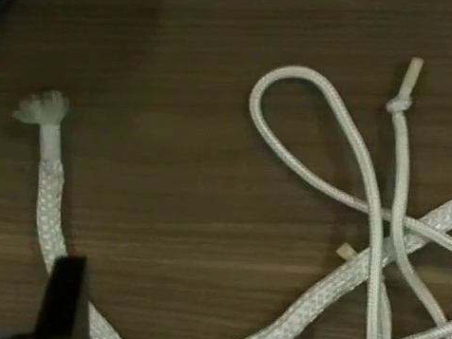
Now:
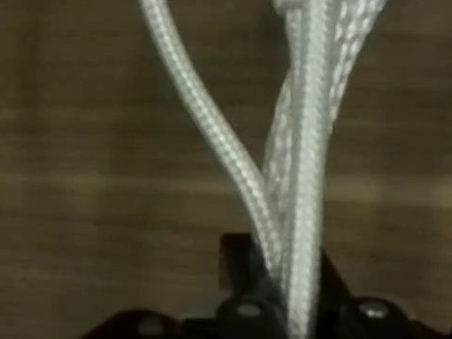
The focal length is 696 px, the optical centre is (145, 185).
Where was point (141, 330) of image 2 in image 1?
on the gripper
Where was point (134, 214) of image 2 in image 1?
[287, 288]
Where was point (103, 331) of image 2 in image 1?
on the gripper
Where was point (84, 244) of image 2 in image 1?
[255, 305]
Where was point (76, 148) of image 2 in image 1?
[254, 248]
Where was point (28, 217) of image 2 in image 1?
[222, 288]
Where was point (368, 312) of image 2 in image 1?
on the gripper
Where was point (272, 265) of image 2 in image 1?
on the gripper
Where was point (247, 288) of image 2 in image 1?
on the gripper
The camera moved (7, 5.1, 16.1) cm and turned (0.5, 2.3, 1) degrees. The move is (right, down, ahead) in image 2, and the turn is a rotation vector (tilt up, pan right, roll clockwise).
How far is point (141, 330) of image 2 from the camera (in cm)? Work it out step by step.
In image 1: it moves with the camera, so can't triangulate
Estimated depth ≈ 11.8 cm
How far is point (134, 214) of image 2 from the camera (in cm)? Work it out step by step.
In image 1: (287, 288)
Lens distortion: small
With the camera's turn undone = (287, 288) rotated by (-0.5, -2.3, -1) degrees = (260, 291)
Shift in x = 260 - 134 = 126 px
Pixels from centre = 260 - 145 = 115 px
Depth = (focal length · move right - pixels from centre · move ahead) / shift = (696 · 7 - 115 · 16.1) / 126 = (4872 - 1851.5) / 126 = 3020.5 / 126 = 24.0 cm
